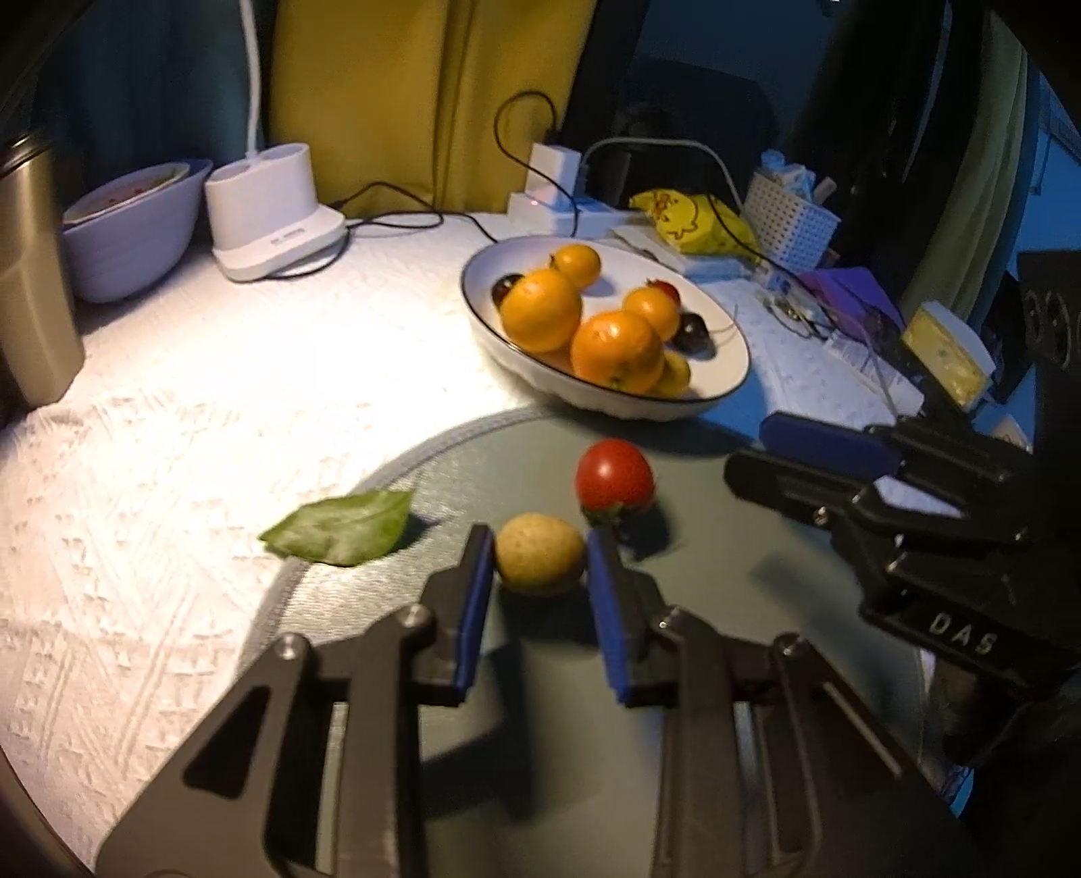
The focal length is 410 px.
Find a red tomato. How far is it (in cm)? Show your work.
Location: (613, 477)
Edge pixels: (574, 488), (650, 466)
Size in pixels = sqrt((650 - 574)**2 + (488 - 466)**2) = 79 px
Actual size ~ 2.9 cm
Depth = focal length * actual size / size in pixels = 410 * 2.9 / 79 = 15.1 cm
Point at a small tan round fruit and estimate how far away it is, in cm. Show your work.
Location: (539, 554)
Edge pixels: (495, 553), (585, 553)
Size in pixels = 585 - 495 = 90 px
Actual size ~ 2.5 cm
Depth = focal length * actual size / size in pixels = 410 * 2.5 / 90 = 11.4 cm
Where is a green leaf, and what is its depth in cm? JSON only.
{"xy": [342, 527], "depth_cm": 13.0}
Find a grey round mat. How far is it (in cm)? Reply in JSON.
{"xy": [710, 595], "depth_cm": 14.4}
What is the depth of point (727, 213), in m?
0.358
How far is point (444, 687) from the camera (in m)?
0.065
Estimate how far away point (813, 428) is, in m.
0.133
